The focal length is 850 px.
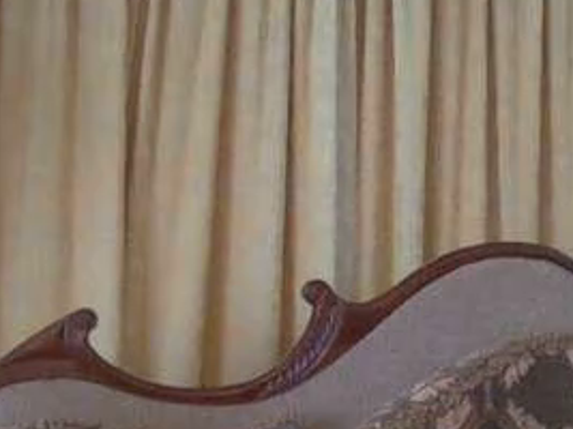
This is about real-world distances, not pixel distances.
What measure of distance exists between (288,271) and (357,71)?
65.2cm

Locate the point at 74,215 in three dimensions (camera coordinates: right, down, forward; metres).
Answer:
(-0.613, 0.004, 2.450)

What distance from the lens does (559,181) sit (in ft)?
9.036

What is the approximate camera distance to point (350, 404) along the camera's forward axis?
1961 millimetres

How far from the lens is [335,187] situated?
2554 mm

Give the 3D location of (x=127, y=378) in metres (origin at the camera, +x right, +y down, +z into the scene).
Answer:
(-0.367, 0.380, 1.940)

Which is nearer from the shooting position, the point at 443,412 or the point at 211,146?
the point at 443,412

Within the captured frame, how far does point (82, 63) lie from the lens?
8.090 ft

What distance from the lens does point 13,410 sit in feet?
5.971

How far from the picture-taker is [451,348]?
200.0 centimetres

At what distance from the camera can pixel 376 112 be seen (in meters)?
2.650

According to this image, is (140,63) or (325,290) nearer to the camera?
(325,290)

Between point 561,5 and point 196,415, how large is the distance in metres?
1.815

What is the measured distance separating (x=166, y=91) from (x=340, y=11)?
58.2 cm

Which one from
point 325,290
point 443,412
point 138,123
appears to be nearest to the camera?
point 443,412

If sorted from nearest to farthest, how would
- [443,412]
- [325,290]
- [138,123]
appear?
[443,412], [325,290], [138,123]

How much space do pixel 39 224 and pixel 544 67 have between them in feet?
5.458

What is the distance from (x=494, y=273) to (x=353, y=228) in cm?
59.9

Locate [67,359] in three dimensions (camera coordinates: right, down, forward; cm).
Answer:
(-49.6, 32.9, 190.5)

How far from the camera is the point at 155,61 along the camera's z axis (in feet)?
8.241

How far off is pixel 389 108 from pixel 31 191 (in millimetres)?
1107

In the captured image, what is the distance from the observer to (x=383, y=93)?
2656 millimetres
